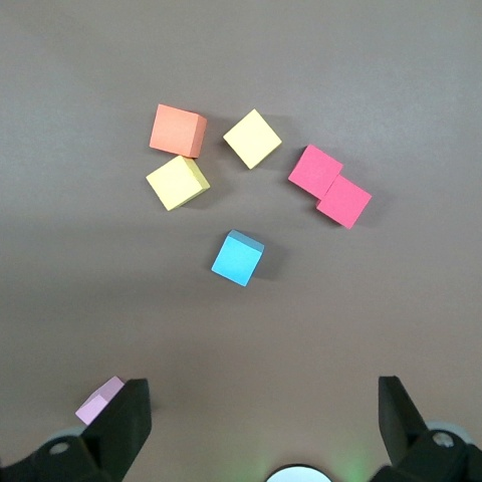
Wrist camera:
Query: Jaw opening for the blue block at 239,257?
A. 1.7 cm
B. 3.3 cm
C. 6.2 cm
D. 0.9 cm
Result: C
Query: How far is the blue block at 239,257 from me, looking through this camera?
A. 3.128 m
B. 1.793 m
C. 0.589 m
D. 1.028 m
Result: C
